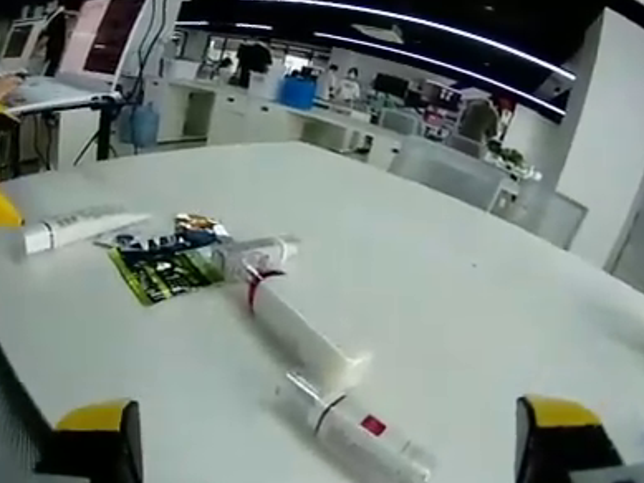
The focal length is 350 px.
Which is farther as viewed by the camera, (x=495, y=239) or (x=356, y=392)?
(x=495, y=239)

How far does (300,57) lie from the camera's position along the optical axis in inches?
217.60

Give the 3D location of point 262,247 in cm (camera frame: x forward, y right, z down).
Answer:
(37.7, -6.5, 0.6)

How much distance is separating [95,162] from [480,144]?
3905mm

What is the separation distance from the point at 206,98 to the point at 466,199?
3333 millimetres

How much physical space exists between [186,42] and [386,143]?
4.716m

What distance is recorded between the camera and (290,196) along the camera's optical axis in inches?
25.79

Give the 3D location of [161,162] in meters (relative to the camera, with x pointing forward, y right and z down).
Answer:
(0.657, -0.333, -0.164)

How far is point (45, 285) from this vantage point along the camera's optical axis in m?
0.254

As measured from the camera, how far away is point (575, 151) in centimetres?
197.7

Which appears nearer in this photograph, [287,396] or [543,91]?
[287,396]

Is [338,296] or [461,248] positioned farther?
[461,248]

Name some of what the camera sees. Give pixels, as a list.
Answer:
- red-band tube (297,326)

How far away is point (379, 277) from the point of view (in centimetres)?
45.2

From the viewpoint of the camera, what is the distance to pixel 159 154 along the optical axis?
2.329 feet

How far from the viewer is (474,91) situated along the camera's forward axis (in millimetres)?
4863

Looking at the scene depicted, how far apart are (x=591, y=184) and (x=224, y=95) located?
10.292 feet

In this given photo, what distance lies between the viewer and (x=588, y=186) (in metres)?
1.989
